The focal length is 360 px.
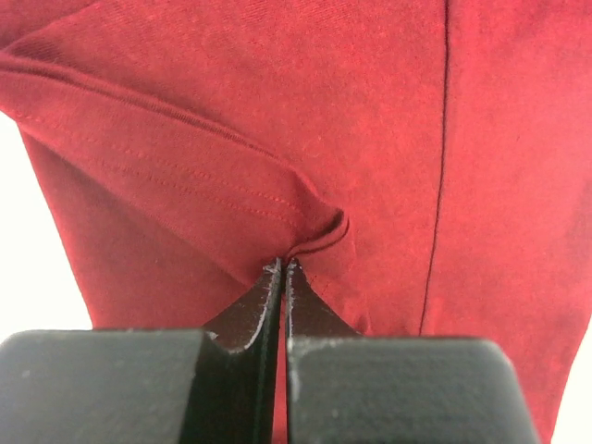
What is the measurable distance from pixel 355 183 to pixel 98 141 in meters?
0.096

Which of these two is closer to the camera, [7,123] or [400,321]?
[7,123]

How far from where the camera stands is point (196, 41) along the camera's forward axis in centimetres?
12.0

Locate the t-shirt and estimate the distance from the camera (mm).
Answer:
[277, 111], 133 mm

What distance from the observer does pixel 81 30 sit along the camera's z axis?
4.51 inches

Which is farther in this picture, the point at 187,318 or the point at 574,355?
the point at 574,355

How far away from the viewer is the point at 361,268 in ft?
0.531

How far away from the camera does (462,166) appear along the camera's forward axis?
0.504 feet

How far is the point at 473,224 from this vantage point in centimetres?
16.5

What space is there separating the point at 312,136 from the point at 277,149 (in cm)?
1.4

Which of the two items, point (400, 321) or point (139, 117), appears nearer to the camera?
point (139, 117)

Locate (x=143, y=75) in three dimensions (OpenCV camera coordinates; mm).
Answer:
(-53, -50, 120)

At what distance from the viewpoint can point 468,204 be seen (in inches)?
6.32

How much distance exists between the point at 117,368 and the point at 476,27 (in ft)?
0.522

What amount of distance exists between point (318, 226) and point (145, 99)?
0.079 meters

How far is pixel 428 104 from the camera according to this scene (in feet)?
0.468

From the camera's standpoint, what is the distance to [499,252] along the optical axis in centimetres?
17.3

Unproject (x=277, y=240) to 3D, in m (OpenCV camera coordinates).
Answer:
(-0.010, 0.006, 0.147)
